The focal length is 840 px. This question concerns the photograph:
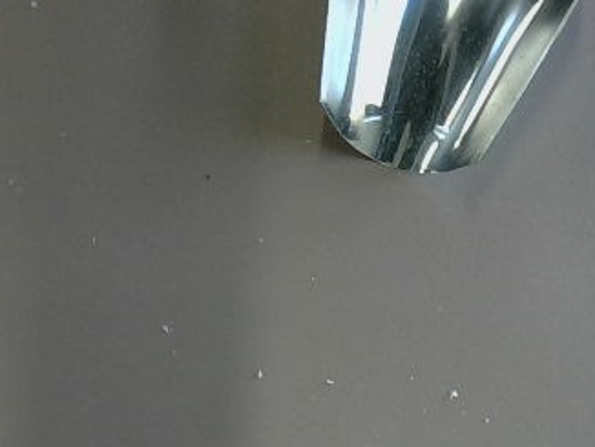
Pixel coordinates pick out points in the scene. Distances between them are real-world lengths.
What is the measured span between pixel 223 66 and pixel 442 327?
0.454ft

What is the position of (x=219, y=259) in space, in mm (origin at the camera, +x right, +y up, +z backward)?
(-31, -15, -351)

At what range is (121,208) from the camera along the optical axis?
0.355 m

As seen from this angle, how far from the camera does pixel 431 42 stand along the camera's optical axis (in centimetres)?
32.5

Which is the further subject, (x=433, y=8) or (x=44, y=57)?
(x=44, y=57)

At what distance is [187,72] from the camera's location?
1.161 feet

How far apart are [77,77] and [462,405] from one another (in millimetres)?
205

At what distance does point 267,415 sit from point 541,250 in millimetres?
131

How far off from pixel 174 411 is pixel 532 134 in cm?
18.5

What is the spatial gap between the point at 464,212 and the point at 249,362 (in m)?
0.108

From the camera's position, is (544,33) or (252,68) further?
(252,68)

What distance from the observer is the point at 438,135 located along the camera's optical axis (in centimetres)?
32.4

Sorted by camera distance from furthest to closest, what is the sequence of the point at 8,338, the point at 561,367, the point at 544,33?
the point at 8,338 → the point at 561,367 → the point at 544,33

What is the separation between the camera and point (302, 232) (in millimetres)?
348

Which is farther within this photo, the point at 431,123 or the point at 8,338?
the point at 8,338

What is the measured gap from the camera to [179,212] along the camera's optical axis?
1.158 feet

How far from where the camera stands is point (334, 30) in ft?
1.056

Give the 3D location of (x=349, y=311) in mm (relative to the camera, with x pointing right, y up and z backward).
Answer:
(21, -36, -345)

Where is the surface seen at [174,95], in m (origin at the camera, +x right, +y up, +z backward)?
(-0.049, 0.051, -0.354)

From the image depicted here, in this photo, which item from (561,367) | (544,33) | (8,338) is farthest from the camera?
(8,338)

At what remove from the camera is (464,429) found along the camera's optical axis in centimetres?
33.9

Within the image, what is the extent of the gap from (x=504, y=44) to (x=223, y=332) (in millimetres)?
160

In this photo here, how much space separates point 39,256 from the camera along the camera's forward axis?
35.8 cm
